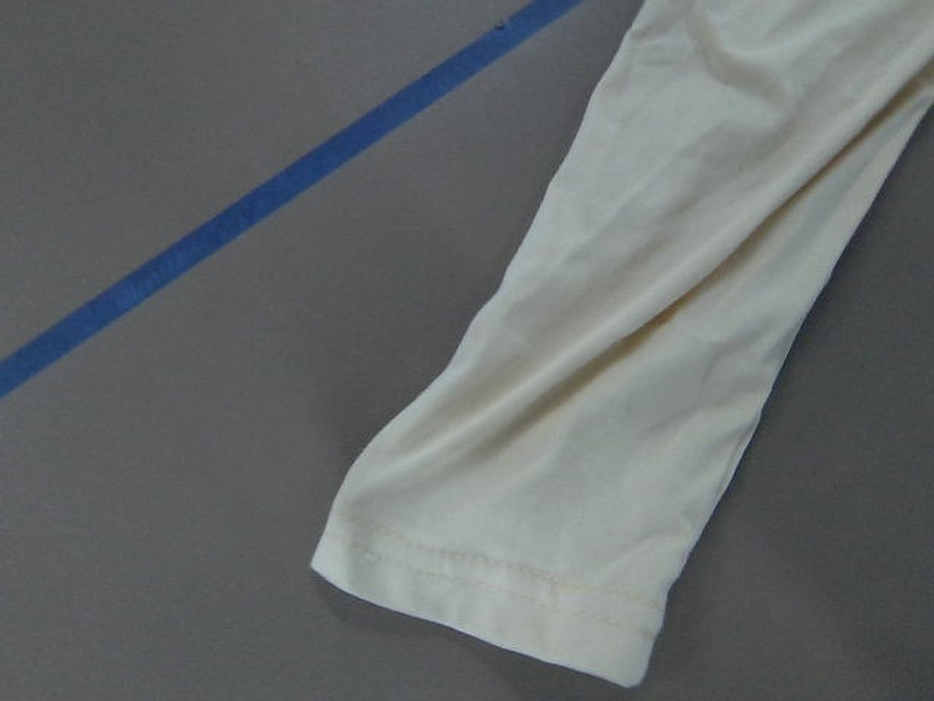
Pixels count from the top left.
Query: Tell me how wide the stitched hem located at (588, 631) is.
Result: 20 millimetres
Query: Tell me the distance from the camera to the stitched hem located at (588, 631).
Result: 180 millimetres
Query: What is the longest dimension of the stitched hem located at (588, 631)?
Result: 92 millimetres
